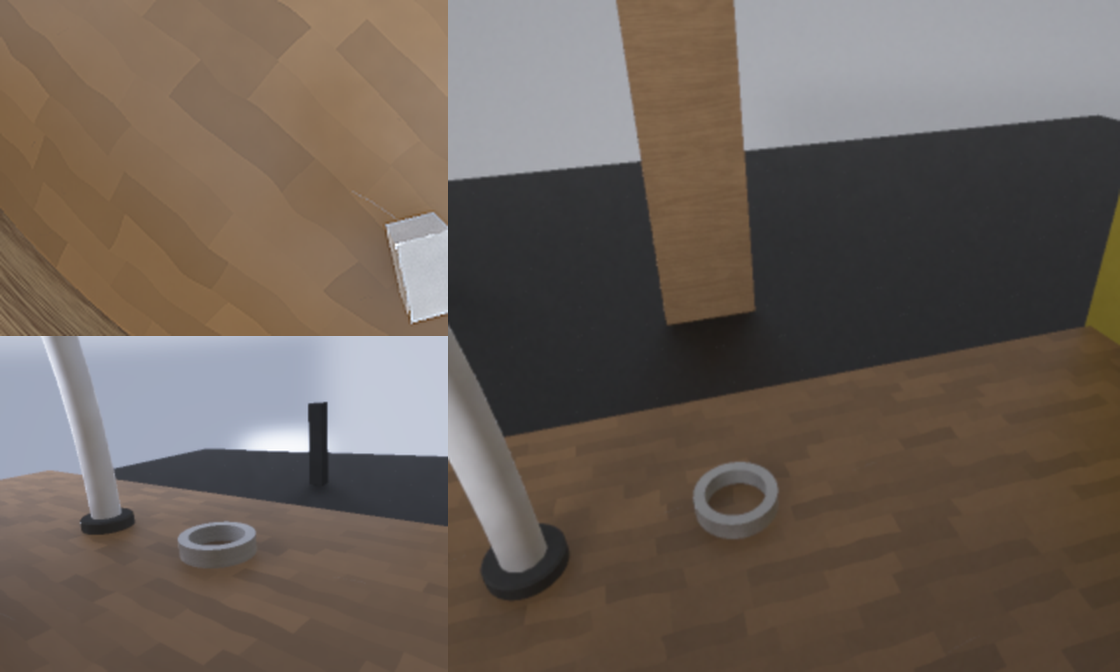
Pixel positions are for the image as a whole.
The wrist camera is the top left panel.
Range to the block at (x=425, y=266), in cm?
The camera is 14.0 centimeters from the block at (x=425, y=266).
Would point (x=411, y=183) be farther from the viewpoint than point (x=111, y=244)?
no
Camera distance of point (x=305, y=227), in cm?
It's 18.5 centimeters away.
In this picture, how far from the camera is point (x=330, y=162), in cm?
It's 17.6 centimeters away.
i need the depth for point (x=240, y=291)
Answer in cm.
Depth: 20.2 centimeters.
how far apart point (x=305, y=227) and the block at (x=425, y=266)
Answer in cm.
approx 6.8 centimeters
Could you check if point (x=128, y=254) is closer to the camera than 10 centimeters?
no
